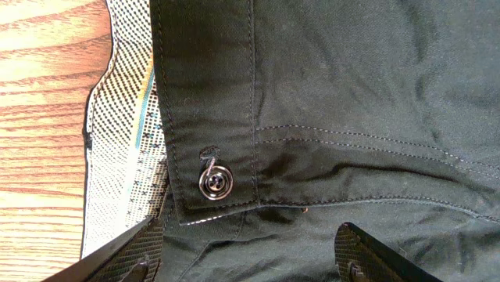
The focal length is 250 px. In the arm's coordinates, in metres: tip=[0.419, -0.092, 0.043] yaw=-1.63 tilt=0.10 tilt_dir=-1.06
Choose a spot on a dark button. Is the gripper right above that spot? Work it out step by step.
Dark button: pixel (214, 184)
Spot straight below the gripper: (241, 169)
Gap right in the image ≈ -0.015 m
Gap up in the image ≈ -0.007 m
Image right, in the arm's axes = (cos(yaw), sin(yaw)) = (cos(-1.63), sin(-1.63)) = (-0.059, -0.998)
Image up, in the arm's axes = (-sin(yaw), cos(yaw)) = (0.998, -0.059)
Move = gap right * image right + gap up * image up = -0.015 * (-0.059, -0.998) + (-0.007) * (0.998, -0.059) = (-0.006, 0.015) m
Target = tip + move = (0.419, -0.092) + (-0.006, 0.015) = (0.413, -0.077) m
Distance to move = sqrt((-0.006)^2 + 0.015^2) = 0.016 m
Lined up (within 0.02 m)? 0.016 < 0.02, so yes
